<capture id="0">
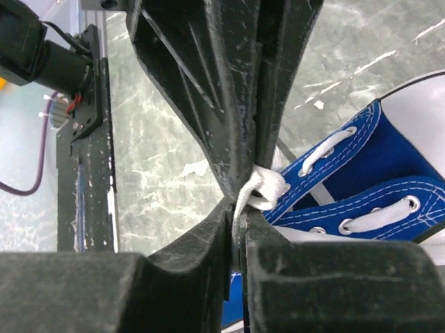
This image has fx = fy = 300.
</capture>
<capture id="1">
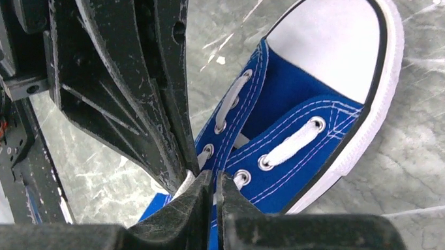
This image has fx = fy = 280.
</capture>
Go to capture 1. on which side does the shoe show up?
Right
